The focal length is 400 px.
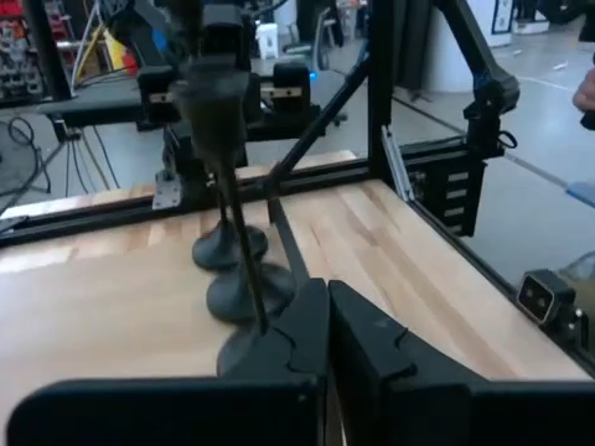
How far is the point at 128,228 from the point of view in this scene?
2.300 feet

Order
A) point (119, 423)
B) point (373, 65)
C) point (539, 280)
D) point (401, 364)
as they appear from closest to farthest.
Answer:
1. point (119, 423)
2. point (401, 364)
3. point (539, 280)
4. point (373, 65)

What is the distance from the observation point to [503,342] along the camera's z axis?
431 mm

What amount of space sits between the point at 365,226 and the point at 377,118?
0.689 feet

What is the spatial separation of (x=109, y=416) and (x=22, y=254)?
76.0 centimetres

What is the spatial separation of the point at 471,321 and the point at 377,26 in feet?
1.57

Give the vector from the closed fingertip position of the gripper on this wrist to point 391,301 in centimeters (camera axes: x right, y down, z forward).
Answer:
(10.8, 7.8, 39.1)

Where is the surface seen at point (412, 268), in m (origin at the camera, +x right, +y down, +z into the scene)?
(0.157, 0.062, 0.553)

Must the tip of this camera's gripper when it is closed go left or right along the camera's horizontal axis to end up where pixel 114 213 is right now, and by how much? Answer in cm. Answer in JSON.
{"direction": "left", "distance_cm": 34.3}

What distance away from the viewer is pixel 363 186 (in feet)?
2.56

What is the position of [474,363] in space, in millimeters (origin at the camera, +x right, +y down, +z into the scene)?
(182, 145, 411)

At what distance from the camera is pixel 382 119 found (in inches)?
28.75

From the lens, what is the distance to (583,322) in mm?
421

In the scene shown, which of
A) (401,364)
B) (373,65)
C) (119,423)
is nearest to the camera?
(119,423)

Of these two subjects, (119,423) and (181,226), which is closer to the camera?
(119,423)

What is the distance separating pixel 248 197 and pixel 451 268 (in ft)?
1.29

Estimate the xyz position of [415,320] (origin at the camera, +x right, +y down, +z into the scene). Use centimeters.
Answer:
(13.9, 11.4, 47.0)

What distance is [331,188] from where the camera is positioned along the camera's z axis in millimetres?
780

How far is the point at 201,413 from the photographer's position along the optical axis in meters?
0.04

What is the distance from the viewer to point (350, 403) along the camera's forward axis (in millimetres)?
81

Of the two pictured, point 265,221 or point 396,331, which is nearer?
point 396,331

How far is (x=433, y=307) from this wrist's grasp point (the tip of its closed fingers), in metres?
0.42

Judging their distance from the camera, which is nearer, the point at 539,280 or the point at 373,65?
the point at 539,280

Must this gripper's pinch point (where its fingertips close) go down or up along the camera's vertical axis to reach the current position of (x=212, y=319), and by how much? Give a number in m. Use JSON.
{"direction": "down", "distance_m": 0.085}

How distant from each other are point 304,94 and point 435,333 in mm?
318

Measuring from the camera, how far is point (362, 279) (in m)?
0.54

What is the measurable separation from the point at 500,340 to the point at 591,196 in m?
0.53
